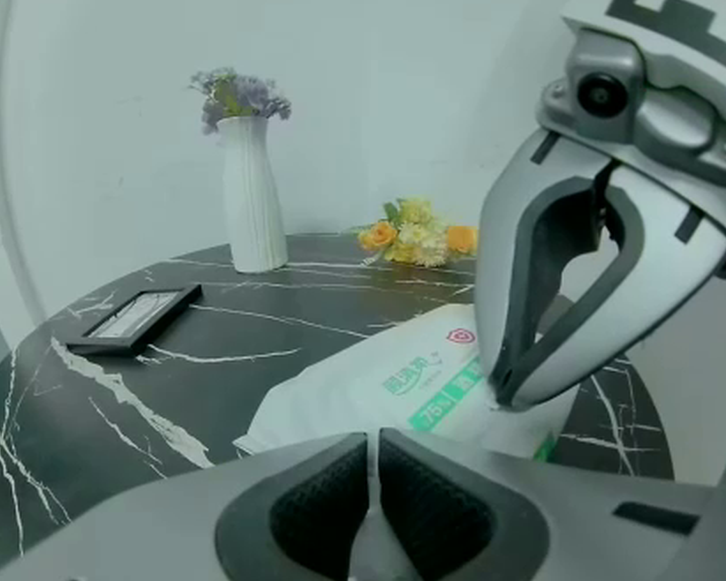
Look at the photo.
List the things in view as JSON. ["robot gripper in the foreground", "robot gripper on the right", "white and green pack", "white vase", "purple flowers", "yellow and orange flowers", "black picture frame", "dark marble-look table", "pale wall"]
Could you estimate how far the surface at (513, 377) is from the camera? 3.5in
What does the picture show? Two robot grippers are at a dark, white-veined round table that holds a white and green pack, a white vase of purple flowers, a bunch of yellow and orange flowers and a black picture frame.
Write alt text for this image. A robotic gripper reaches over a white and green pack on a black marble-look table with flowers behind it.
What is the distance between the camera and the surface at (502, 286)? 3.9in
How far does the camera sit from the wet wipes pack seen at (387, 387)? 4.8in
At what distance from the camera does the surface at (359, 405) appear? 4.5in
